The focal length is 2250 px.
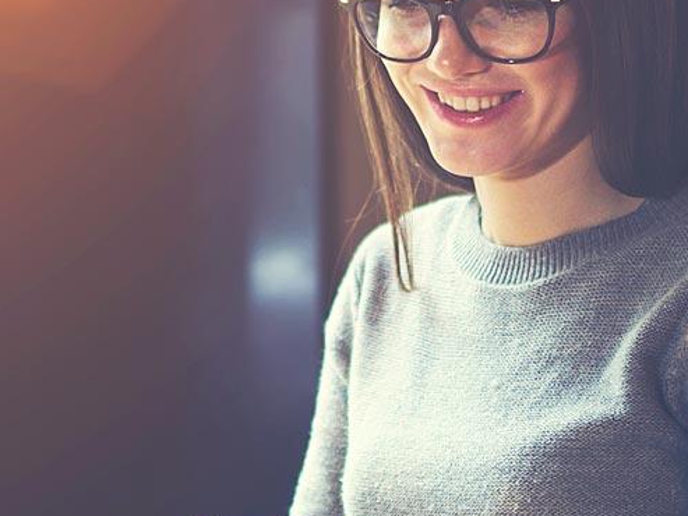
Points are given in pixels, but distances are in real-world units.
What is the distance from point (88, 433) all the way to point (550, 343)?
1312 mm

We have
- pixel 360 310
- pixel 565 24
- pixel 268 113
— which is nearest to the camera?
pixel 565 24

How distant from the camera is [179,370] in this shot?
292cm

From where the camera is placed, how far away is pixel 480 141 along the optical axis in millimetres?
1667

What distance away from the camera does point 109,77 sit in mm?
2870

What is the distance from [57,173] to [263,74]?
290 mm

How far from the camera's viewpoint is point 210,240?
2909mm

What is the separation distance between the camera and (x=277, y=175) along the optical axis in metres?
2.82

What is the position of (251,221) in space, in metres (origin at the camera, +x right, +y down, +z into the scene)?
(-0.12, -0.05, 2.86)

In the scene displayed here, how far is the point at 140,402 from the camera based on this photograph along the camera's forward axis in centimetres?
290

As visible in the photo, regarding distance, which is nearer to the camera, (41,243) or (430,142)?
(430,142)

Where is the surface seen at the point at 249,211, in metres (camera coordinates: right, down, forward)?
(-0.12, -0.06, 2.87)

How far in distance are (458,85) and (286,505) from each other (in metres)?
1.26

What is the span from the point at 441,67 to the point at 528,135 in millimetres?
87

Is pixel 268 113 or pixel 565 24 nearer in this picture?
pixel 565 24

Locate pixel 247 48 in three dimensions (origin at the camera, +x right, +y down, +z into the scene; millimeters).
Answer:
(-124, -270, 2881)

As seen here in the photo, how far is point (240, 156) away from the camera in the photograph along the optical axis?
113 inches

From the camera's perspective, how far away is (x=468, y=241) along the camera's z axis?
6.00ft

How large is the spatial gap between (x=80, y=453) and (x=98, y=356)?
0.42 ft

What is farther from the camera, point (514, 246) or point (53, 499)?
point (53, 499)

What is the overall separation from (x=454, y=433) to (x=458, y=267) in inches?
7.0

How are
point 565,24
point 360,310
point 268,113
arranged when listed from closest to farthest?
point 565,24, point 360,310, point 268,113

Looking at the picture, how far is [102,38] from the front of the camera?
9.41 feet
